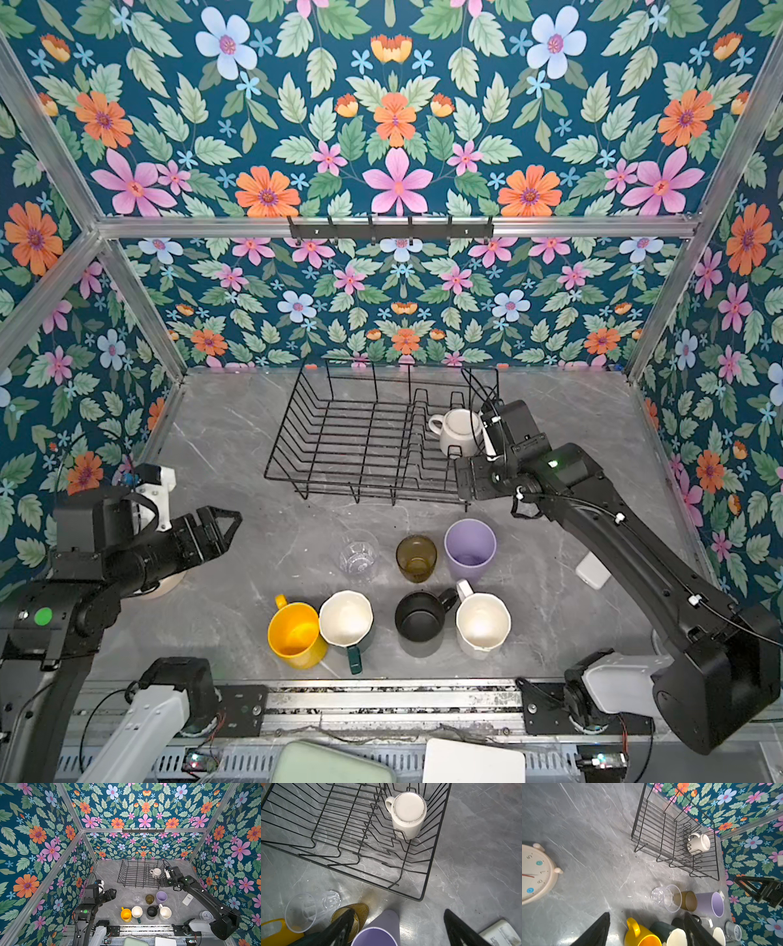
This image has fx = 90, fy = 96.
How far apart are the jaw tips and the lilac tumbler at (382, 924)? In inches, please. Answer: 3.9 inches
Relative to where the hand is now, is the white mug at (408, 815) left or right? Answer: right
Compute the distance along the gripper's forward axis from the finger tips to the white mug at (408, 815). In inches, please. Answer: 6.3 inches
My hand camera: how far up or down to the white mug at (408, 815) from my aim? In inches, please. Answer: 3.2 inches up
